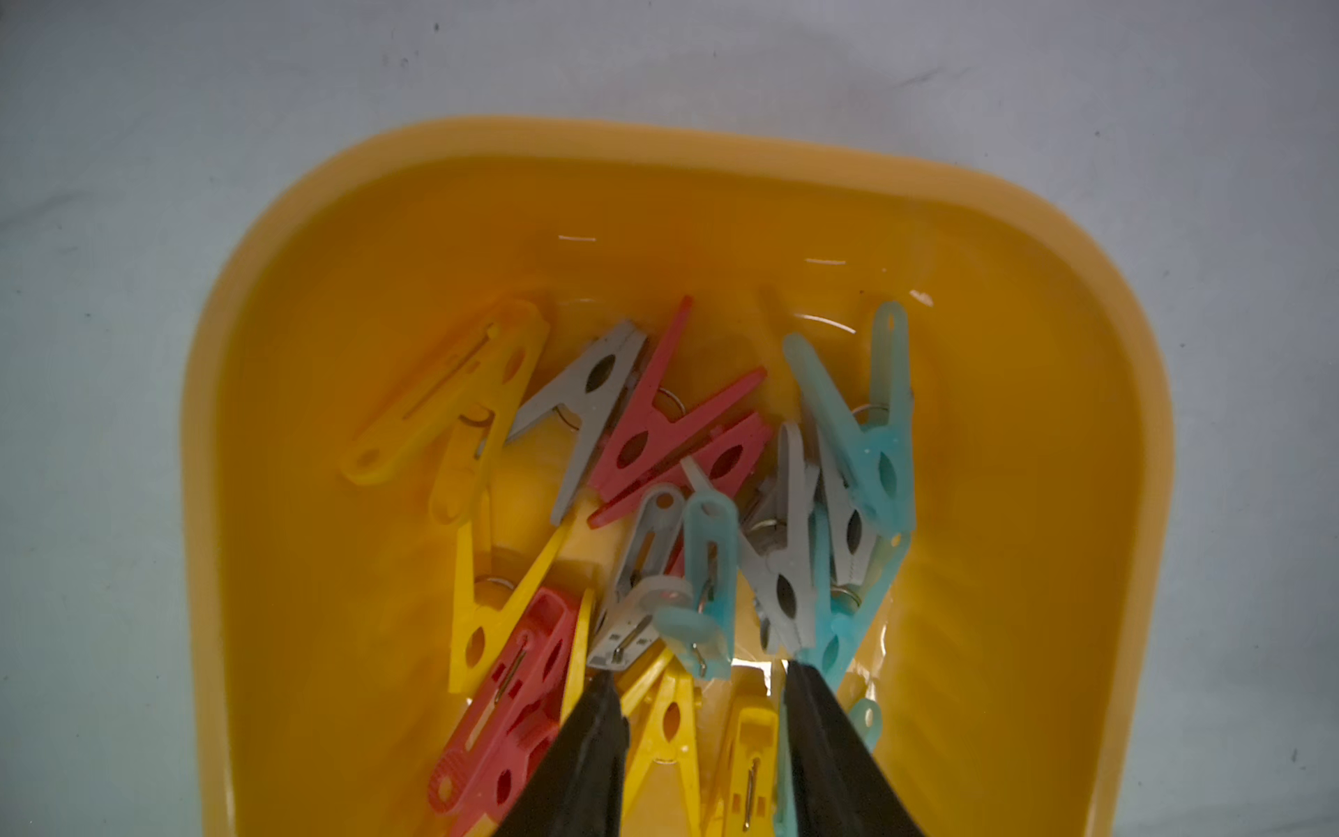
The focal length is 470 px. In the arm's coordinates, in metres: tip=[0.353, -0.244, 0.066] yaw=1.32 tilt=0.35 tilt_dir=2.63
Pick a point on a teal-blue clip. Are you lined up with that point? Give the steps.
Teal-blue clip: at (694, 632)
Going straight down, the gripper lands at: (678, 625)
Offset right in the image ≈ 0.004 m
Offset up in the image ≈ -0.002 m
Image right, in the arm's axes = (cos(yaw), sin(yaw)) = (cos(1.32), sin(1.32)) = (0.248, 0.969)
Image up, in the arm's axes = (-sin(yaw), cos(yaw)) = (-0.969, 0.248)
Move = offset right × image right + offset up × image up = 0.004 × (0.248, 0.969) + (-0.002) × (-0.969, 0.248) = (0.003, 0.003) m
Goal = tip + move = (0.353, -0.244) + (0.003, 0.003) = (0.356, -0.241) m
Length of the move = √(0.003² + 0.003²) = 0.004 m
Lined up (within 0.02 m)? 0.004 < 0.02, so yes
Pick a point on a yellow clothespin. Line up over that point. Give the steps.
Yellow clothespin: at (462, 399)
Going straight down, the gripper lands at: (678, 625)
Offset right in the image ≈ -0.052 m
Offset up in the image ≈ 0.053 m
Image right, in the arm's axes = (cos(yaw), sin(yaw)) = (cos(1.32), sin(1.32)) = (0.248, 0.969)
Image up, in the arm's axes = (-sin(yaw), cos(yaw)) = (-0.969, 0.248)
Move = offset right × image right + offset up × image up = -0.052 × (0.248, 0.969) + 0.053 × (-0.969, 0.248) = (-0.064, -0.037) m
Goal = tip + move = (0.353, -0.244) + (-0.064, -0.037) = (0.289, -0.281) m
Length of the move = √((-0.064)² + (-0.037)²) = 0.074 m
Already lined up (within 0.02 m)? 0.074 ≥ 0.02, so no
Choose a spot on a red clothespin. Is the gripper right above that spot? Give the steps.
Red clothespin: at (504, 734)
Going straight down, the gripper lands at: (678, 625)
Offset right in the image ≈ -0.046 m
Offset up in the image ≈ -0.030 m
Image right, in the arm's axes = (cos(yaw), sin(yaw)) = (cos(1.32), sin(1.32)) = (0.248, 0.969)
Image up, in the arm's axes = (-sin(yaw), cos(yaw)) = (-0.969, 0.248)
Move = offset right × image right + offset up × image up = -0.046 × (0.248, 0.969) + (-0.030) × (-0.969, 0.248) = (0.018, -0.052) m
Goal = tip + move = (0.353, -0.244) + (0.018, -0.052) = (0.371, -0.296) m
Length of the move = √(0.018² + (-0.052)²) = 0.055 m
Lined up (within 0.02 m)? 0.055 ≥ 0.02, so no
